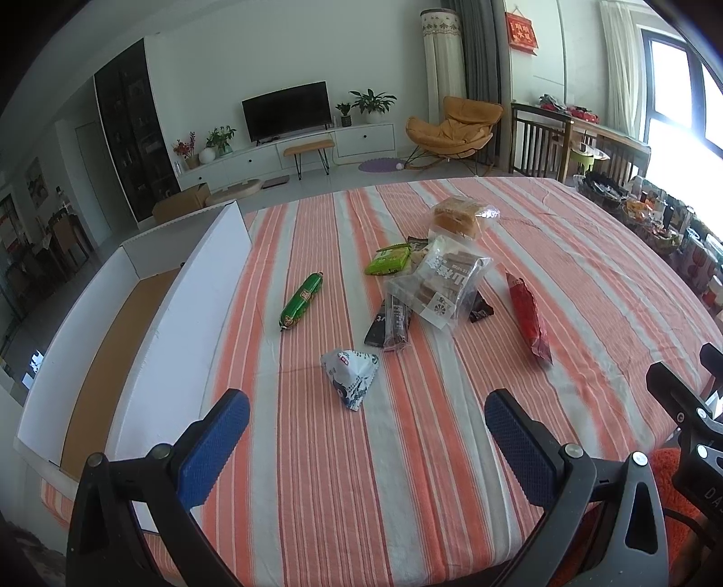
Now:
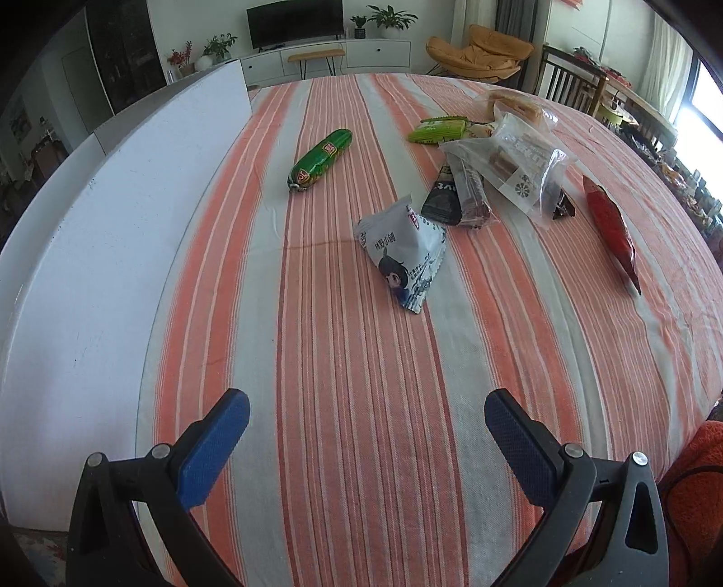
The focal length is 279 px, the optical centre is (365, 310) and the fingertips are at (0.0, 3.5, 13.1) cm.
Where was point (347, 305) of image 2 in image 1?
[316, 409]
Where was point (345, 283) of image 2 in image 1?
[315, 394]
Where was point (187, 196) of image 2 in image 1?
[213, 329]
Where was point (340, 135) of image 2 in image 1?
[314, 280]
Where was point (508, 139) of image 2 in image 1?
[432, 267]
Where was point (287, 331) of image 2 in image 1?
[282, 426]
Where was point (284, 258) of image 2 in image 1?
[279, 379]
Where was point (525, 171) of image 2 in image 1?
[441, 294]
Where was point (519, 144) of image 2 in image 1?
[442, 267]
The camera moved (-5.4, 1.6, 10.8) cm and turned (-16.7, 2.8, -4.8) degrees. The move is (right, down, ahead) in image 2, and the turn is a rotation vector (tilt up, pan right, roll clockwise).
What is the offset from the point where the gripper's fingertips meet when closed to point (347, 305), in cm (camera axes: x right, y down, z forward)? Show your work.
Same point in image 1: (316, 409)
Lens distortion: too large to triangulate
Depth by eye ≈ 15.5 cm
Right of the camera = (x − centre x) × depth / focal length = (347 − 365) × 15.5 / 279 = -1.0 cm
Down from the camera = (y − centre y) × depth / focal length = (305 − 310) × 15.5 / 279 = -0.3 cm
From the fingertips = (right, down, depth) − fingertips = (-1.0, -0.3, 15.5) − (0.0, 3.5, 13.1) = (-1.0, -3.8, 2.4) cm
Would closing now pinch that exact spot? no
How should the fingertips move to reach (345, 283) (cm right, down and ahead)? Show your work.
Same point in image 1: (315, 394)
Lens distortion: too large to triangulate
Depth by eye ≈ 16.2 cm
Right of the camera = (x − centre x) × depth / focal length = (345 − 365) × 16.2 / 279 = -1.2 cm
Down from the camera = (y − centre y) × depth / focal length = (283 − 310) × 16.2 / 279 = -1.6 cm
From the fingertips = (right, down, depth) − fingertips = (-1.2, -1.6, 16.2) − (0.0, 3.5, 13.1) = (-1.2, -5.1, 3.1) cm
Would closing now pinch that exact spot? no
